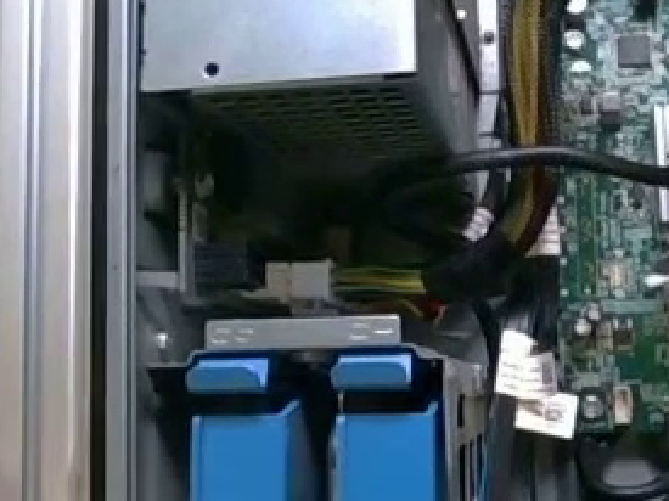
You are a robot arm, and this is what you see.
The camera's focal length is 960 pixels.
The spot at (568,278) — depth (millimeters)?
~338 mm.

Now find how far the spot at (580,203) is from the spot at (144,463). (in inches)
~7.6 in.

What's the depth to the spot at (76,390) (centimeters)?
~40.4 cm.

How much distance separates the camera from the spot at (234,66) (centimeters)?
~21.8 cm.

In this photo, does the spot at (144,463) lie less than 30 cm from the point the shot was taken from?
Yes.

